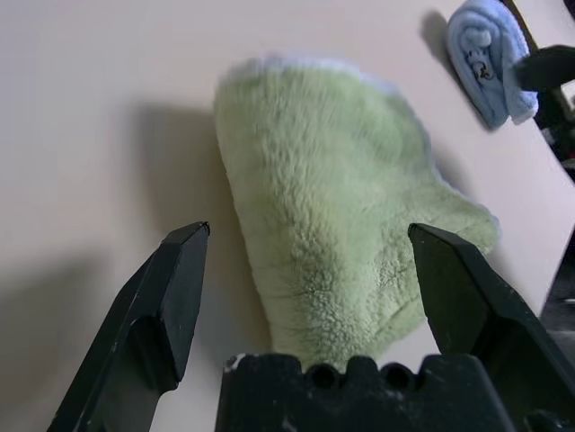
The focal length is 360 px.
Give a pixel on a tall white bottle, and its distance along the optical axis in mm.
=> I'd need a view that shows the tall white bottle, and this one doesn't.
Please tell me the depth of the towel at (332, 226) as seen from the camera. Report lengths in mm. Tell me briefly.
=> 152 mm, roughly.
